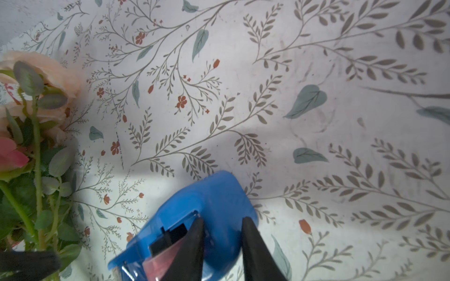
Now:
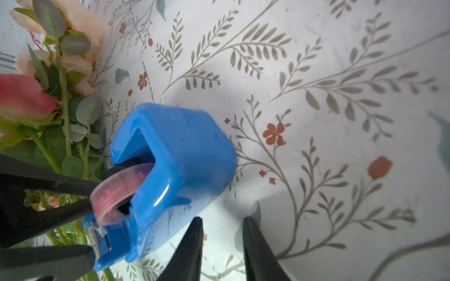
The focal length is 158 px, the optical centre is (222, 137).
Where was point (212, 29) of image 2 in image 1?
[172, 134]
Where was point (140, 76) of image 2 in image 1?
[114, 143]
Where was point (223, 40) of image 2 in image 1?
[179, 146]
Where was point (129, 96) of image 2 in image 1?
[101, 156]
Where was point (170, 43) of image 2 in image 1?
[140, 128]
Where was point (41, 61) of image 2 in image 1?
[16, 118]
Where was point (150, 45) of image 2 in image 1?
[124, 121]
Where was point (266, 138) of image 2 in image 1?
hidden
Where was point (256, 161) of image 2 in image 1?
hidden
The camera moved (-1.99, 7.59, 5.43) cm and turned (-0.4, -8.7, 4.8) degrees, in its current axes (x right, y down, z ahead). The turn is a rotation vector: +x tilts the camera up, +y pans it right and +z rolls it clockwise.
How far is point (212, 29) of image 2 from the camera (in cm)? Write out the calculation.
Same point in image 1: (172, 134)
Lens distortion: small, but non-square pixels can throw off triangulation
Depth ~ 12.0 cm
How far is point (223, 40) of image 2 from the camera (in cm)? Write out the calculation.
Same point in image 1: (179, 146)
Lens distortion: small, but non-square pixels can throw off triangulation
Depth ~ 11.4 cm
